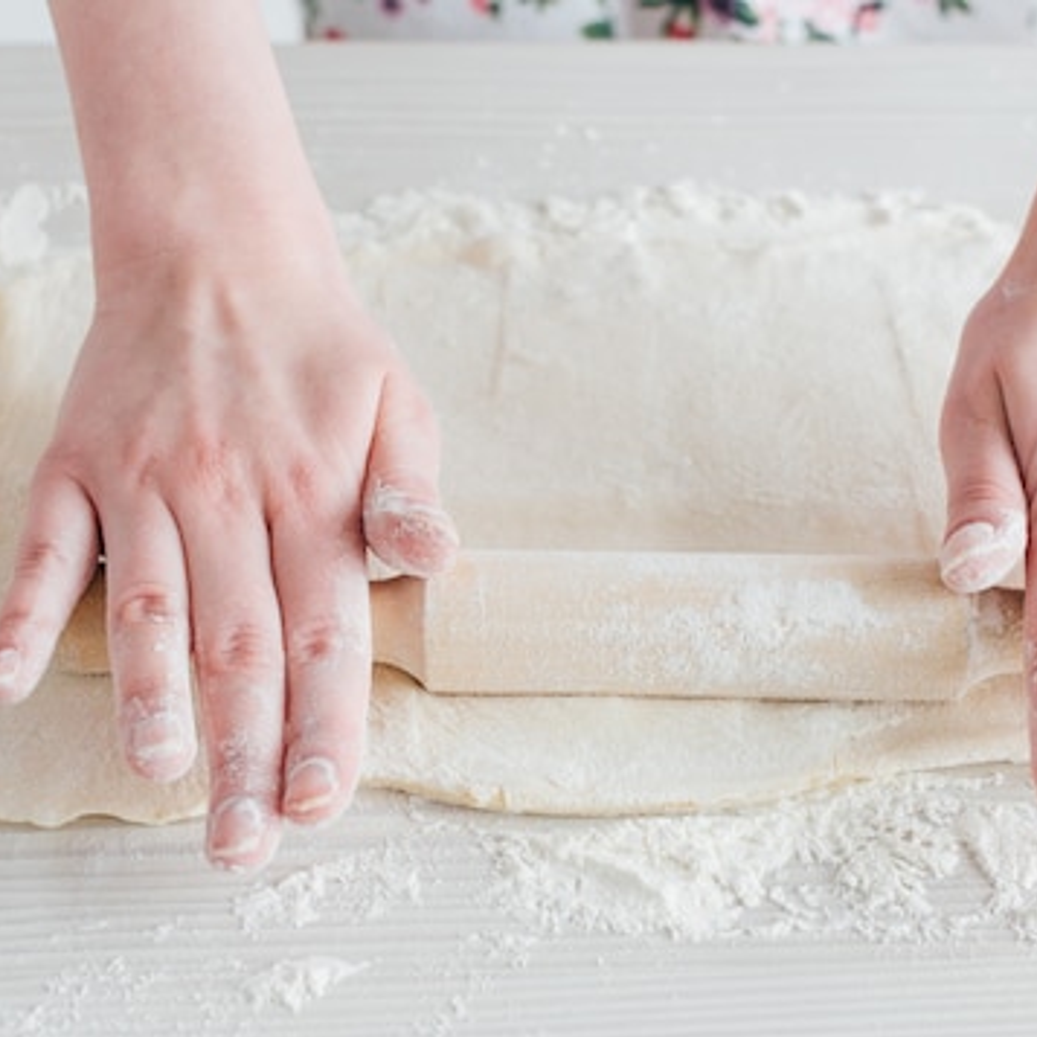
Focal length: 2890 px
In this picture, how far from the camera is the rolling pin? 73.6 centimetres
